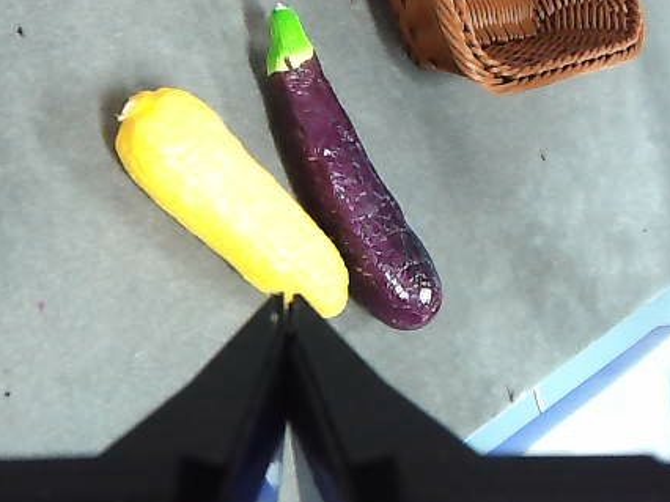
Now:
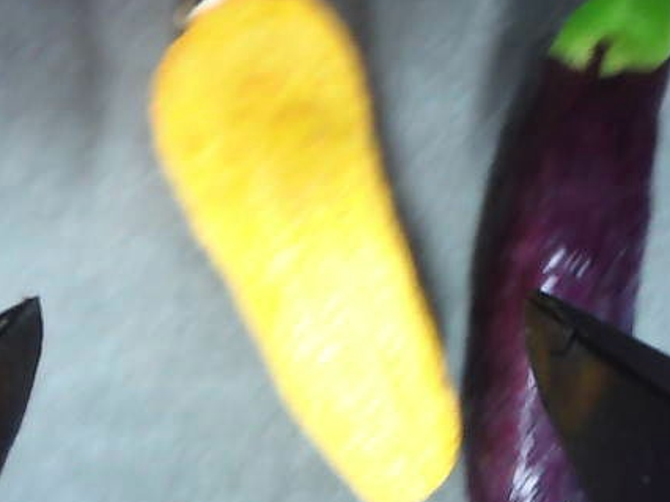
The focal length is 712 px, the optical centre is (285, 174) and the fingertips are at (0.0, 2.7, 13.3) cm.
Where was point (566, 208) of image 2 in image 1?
[316, 129]
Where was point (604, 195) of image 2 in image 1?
[327, 114]
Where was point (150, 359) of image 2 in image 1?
[180, 318]
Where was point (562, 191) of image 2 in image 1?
[310, 122]
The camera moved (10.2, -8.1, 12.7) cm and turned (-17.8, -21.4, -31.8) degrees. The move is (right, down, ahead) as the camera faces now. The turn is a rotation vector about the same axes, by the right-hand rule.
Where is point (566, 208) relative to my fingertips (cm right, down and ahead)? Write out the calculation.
Match in image 1: (316, 129)
Lens distortion: small
With the camera's turn undone = (316, 129) rotated by (17.8, 21.4, 31.8) degrees = (691, -2)
Disparity in y = -2 − 208 = -210 px
Pixels from centre = -2 − 174 = -176 px
Depth = (focal length × move down − pixels from centre × move ahead) / disparity = (712 × (-8.1) − (-176) × 12.7) / (-210) = (-5767.2 − (-2235.2)) / (-210) = -3532 / (-210) = 16.8 cm
Right of the camera = (x − centre x) × depth / focal length = (566 − 285) × 16.8 / 712 = 6.6 cm
Down from the camera = (y − centre y) × depth / focal length = (208 − 174) × 16.8 / 712 = 0.8 cm
Offset = (right, down, depth) − fingertips = (6.6, 0.8, 16.8) − (0.0, 2.7, 13.3) = (6.6, -1.9, 3.5) cm
Would the fingertips close on that exact spot? no
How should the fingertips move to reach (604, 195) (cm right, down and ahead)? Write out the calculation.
Match in image 1: (327, 114)
Lens distortion: small
With the camera's turn undone = (327, 114) rotated by (17.8, 21.4, 31.8) degrees = (715, -12)
Disparity in y = -12 − 195 = -207 px
Pixels from centre = -12 − 174 = -186 px
Depth = (focal length × move down − pixels from centre × move ahead) / disparity = (712 × (-8.1) − (-186) × 12.7) / (-207) = (-5767.2 − (-2362.2)) / (-207) = -3405 / (-207) = 16.4 cm
Right of the camera = (x − centre x) × depth / focal length = (604 − 285) × 16.4 / 712 = 7.3 cm
Down from the camera = (y − centre y) × depth / focal length = (195 − 174) × 16.4 / 712 = 0.5 cm
Offset = (right, down, depth) − fingertips = (7.3, 0.5, 16.4) − (0.0, 2.7, 13.3) = (7.3, -2.2, 3.1) cm
Would the fingertips close on that exact spot? no
